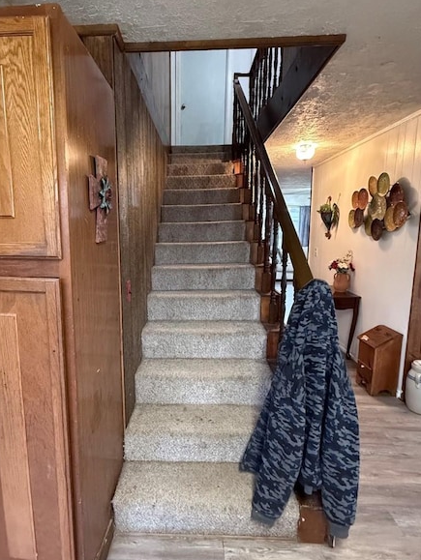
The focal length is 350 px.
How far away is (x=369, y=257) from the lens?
12.2 ft

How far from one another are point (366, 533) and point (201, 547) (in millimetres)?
789

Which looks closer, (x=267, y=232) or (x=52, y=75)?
(x=52, y=75)

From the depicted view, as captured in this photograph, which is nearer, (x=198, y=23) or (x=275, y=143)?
(x=198, y=23)

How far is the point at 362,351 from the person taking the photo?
3.30 metres

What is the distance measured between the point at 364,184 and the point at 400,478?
8.97 ft

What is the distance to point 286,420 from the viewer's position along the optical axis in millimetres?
1550

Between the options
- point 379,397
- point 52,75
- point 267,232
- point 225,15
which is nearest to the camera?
point 52,75

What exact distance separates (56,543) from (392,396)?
9.43 ft

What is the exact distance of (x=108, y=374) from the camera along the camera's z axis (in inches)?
60.3

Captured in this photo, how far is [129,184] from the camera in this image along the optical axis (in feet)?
6.22

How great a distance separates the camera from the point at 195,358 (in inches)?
90.9

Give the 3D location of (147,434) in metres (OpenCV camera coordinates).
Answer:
(-0.34, 0.81, 1.82)

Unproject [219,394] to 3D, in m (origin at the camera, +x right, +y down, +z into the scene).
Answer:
(0.04, 0.67, 2.09)

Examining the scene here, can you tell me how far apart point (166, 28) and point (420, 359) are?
2972 mm

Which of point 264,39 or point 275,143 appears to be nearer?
point 264,39

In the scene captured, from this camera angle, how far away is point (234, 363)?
2.24 m

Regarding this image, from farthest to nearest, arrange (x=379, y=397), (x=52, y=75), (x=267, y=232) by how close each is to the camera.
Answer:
(x=379, y=397) → (x=267, y=232) → (x=52, y=75)

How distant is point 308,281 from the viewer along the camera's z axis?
163 cm

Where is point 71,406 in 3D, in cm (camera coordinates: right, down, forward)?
(-48, 43, 116)

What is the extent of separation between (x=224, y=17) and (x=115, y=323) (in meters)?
1.39

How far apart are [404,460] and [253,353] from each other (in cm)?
113

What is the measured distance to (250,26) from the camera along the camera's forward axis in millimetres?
1578
